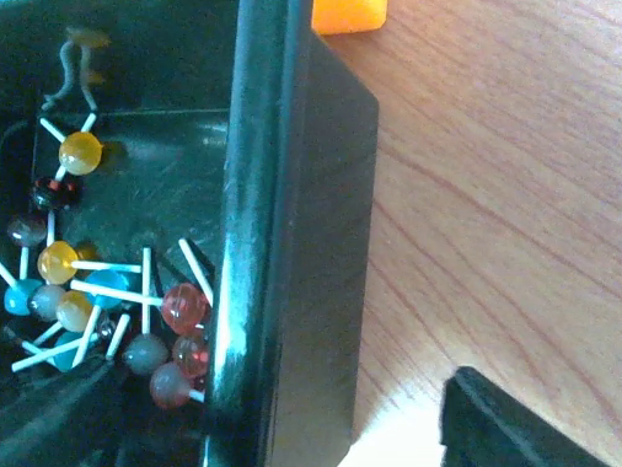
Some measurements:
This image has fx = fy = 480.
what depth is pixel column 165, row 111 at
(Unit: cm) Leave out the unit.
16.4
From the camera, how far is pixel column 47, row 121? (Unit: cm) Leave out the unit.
18.4
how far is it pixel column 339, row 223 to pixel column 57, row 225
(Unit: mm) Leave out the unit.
130
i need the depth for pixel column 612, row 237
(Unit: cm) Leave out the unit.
11.7
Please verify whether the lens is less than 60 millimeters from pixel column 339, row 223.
No
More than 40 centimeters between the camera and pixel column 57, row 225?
No
